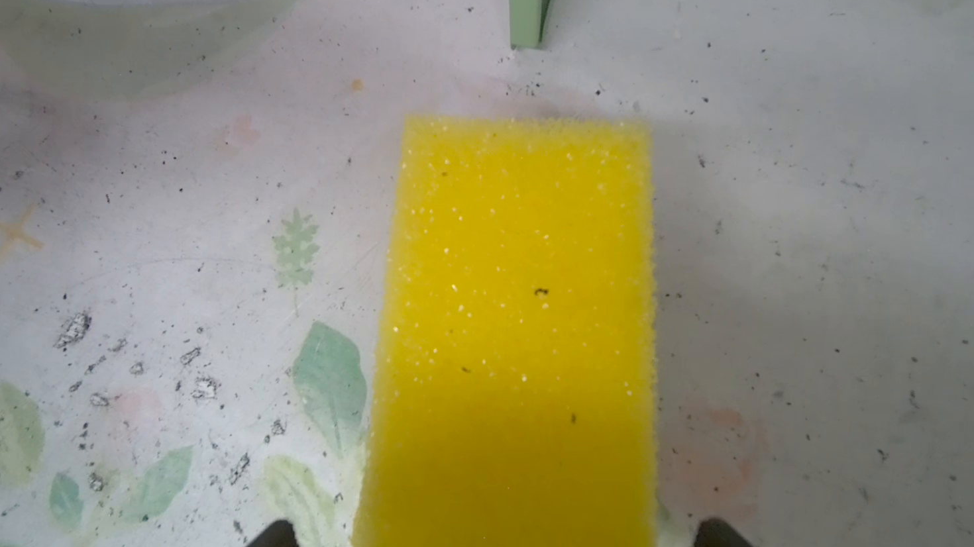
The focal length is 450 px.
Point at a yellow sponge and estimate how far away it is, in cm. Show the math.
Position in the image: (519, 351)
Edge pixels: (375, 373), (654, 381)
Size in pixels = √((654 − 375)² + (381 − 373)²) = 279 px
Physical size ≈ 6.8 cm
Distance from the camera = focal length × physical size ÷ size in pixels = 450 × 6.8 ÷ 279 = 11.0 cm
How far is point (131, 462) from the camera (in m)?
0.191
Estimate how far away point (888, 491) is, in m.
0.177
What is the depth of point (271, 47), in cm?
23.2
